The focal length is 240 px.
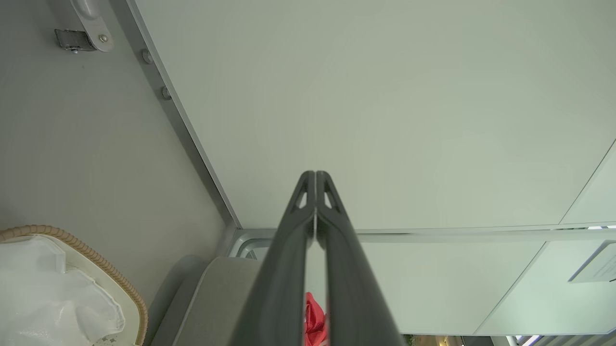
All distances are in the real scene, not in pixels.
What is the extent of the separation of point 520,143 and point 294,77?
23.06 inches

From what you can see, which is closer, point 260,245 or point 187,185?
point 187,185

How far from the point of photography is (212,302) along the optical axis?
579 mm

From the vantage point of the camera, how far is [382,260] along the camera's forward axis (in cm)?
93.5

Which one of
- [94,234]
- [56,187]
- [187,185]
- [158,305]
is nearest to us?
[56,187]

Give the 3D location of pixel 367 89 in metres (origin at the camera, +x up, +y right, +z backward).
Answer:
(0.179, 0.140, -0.545)

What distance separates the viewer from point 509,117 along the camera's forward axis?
535 mm

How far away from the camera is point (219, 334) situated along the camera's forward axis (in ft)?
1.698

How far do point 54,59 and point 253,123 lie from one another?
0.400 meters

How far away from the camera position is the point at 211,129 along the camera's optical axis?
65.9 cm

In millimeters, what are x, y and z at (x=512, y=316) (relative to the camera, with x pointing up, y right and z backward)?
(-718, 969, -1046)

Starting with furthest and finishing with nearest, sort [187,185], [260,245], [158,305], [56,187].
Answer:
1. [260,245]
2. [187,185]
3. [158,305]
4. [56,187]

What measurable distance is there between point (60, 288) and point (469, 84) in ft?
2.742

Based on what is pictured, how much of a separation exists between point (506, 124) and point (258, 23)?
0.617 metres

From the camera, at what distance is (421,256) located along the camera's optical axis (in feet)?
2.929

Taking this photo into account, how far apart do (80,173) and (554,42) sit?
961 millimetres

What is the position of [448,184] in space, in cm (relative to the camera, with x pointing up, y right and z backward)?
(-5.7, 41.3, -68.1)

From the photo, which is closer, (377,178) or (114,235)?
(114,235)

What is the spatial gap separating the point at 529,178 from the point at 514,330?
3.257 ft

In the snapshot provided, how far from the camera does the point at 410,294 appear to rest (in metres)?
1.061

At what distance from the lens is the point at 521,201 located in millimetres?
678

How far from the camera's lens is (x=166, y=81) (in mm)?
585

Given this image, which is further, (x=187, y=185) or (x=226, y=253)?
(x=226, y=253)
